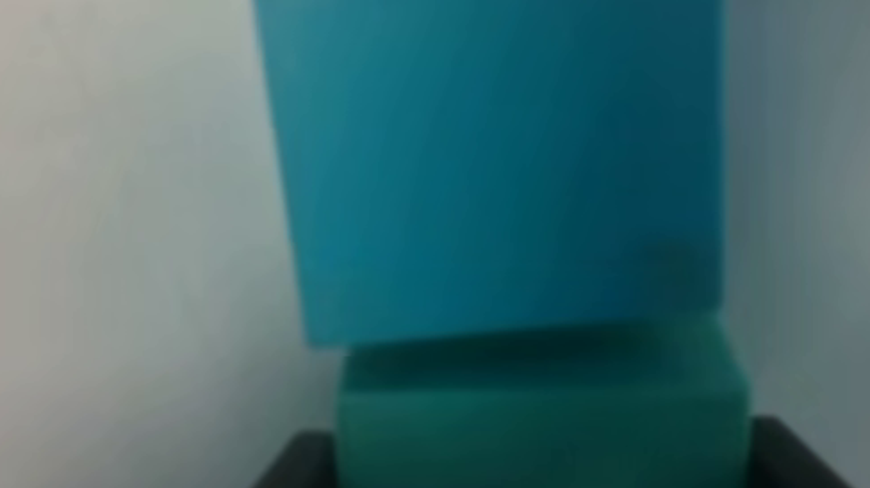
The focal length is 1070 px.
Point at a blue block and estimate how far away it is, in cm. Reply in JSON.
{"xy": [492, 45], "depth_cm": 8.9}
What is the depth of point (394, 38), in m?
0.089
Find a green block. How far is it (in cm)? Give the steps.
Pixel: (544, 481)
Opposite edges: (341, 479), (742, 479)
Size in pixels = 742 - 341 = 401 px
Real size: about 4.2 cm
Depth = focal length * real size / size in pixels = 1070 * 4.2 / 401 = 11.2 cm
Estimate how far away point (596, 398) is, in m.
0.108
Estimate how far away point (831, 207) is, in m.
0.142
